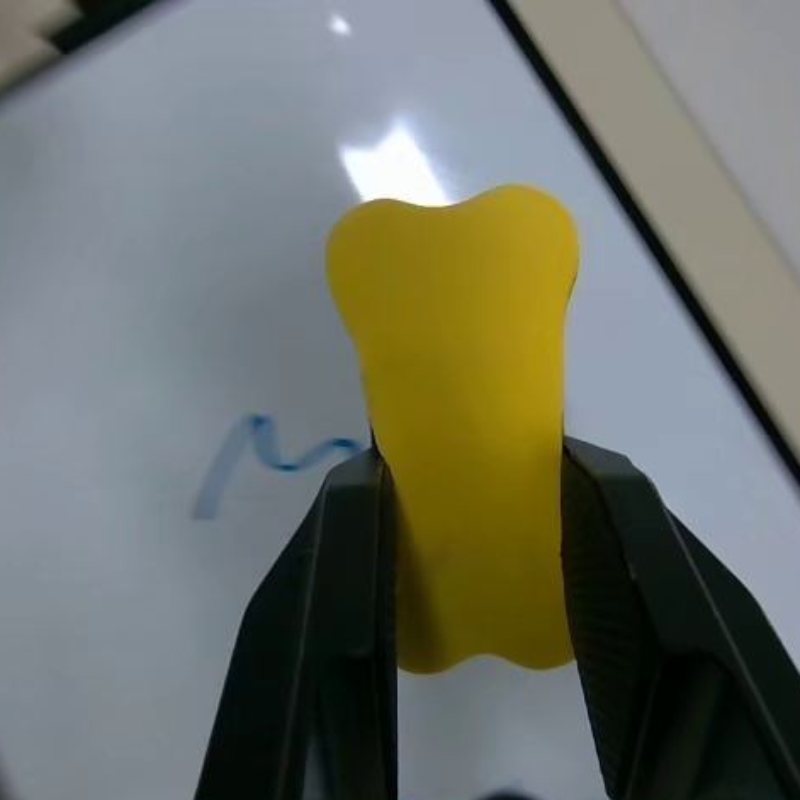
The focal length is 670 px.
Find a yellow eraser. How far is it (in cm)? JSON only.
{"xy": [450, 296], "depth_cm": 9.4}
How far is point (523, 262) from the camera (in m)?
0.095
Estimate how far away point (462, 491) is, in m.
0.091
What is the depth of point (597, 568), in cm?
7.6
